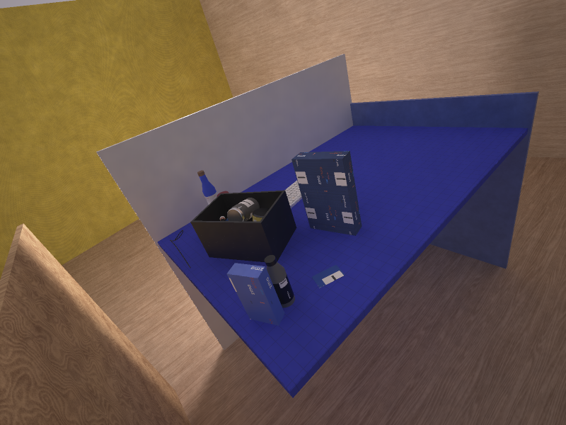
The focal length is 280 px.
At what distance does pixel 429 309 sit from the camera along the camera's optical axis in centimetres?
159.2

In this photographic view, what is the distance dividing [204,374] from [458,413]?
129.0 cm

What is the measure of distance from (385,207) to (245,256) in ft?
1.813

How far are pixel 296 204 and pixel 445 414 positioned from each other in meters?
1.093

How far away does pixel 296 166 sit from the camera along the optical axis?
3.028 feet

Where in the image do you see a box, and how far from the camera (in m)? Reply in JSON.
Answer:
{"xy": [256, 292], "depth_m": 0.680}

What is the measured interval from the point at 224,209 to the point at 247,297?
1.713 ft

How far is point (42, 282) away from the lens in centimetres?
82.1

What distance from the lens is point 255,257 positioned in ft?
3.176

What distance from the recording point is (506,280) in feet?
5.282

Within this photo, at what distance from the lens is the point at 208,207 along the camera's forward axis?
3.506 feet

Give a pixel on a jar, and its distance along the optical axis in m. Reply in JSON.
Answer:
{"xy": [243, 210], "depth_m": 0.966}

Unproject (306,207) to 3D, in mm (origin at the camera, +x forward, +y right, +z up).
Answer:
(1008, 86, 17)

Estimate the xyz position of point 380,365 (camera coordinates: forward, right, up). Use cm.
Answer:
(140.8, 49.7, -77.7)

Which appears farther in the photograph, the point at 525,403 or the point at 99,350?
the point at 525,403

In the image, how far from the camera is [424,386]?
1.282 meters

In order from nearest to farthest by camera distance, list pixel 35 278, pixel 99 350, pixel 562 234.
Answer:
pixel 35 278 → pixel 99 350 → pixel 562 234

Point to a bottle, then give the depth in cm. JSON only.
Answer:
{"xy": [279, 281], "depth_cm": 72.4}

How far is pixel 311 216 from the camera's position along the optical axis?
101.8 cm

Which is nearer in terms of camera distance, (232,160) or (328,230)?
(328,230)
